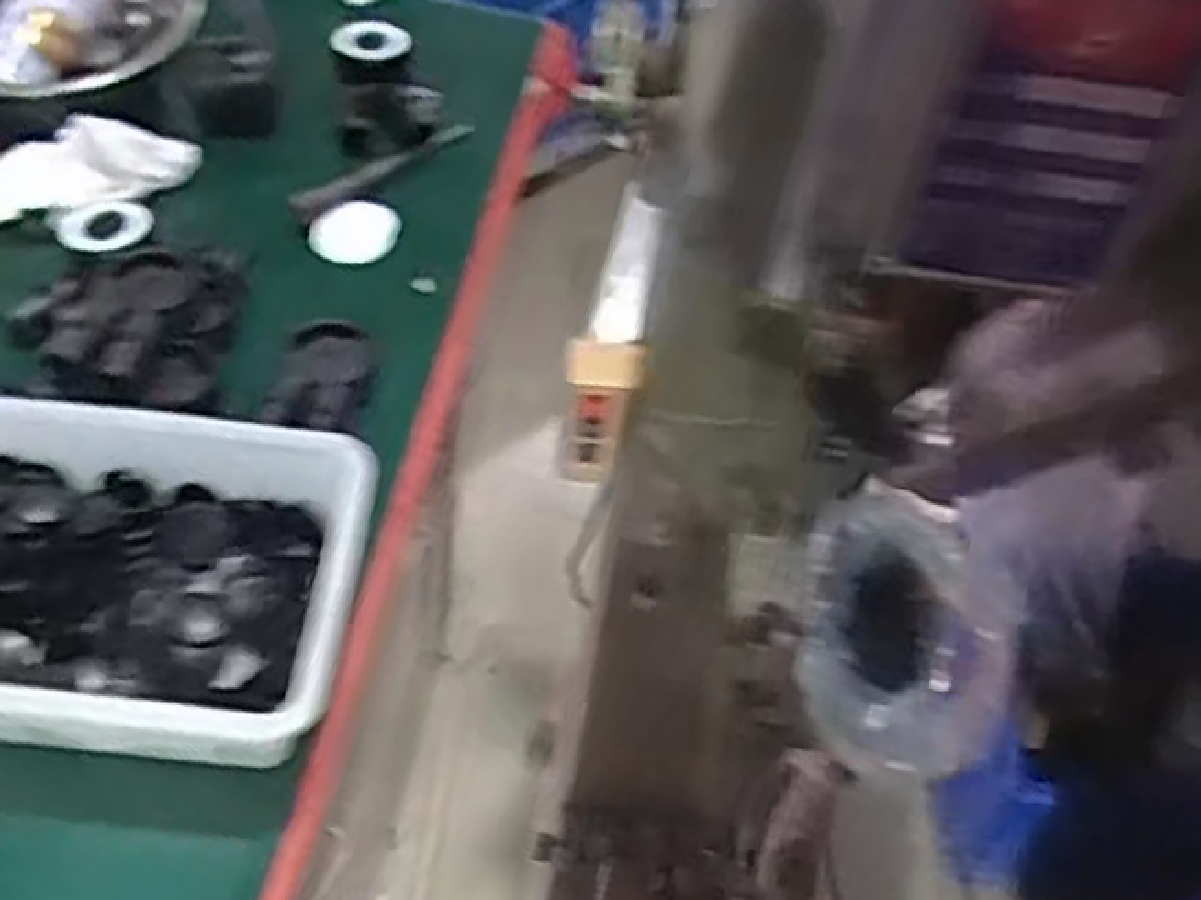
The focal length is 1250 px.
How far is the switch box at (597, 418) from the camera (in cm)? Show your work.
Opposite edges: (606, 340), (587, 482)
True size ≈ 10.6 cm
Size in the image = √((606 - 587)² + (482 - 340)²) = 143 px
Distance from the camera = focal length · true size / size in the image = 1250 · 10.6 / 143 = 92.7 cm
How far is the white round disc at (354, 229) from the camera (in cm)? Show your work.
Opposite edges: (306, 234), (400, 234)
True size ≈ 6.3 cm
Size in the image = 400 - 306 = 94 px
Distance from the camera = focal length · true size / size in the image = 1250 · 6.3 / 94 = 83.8 cm
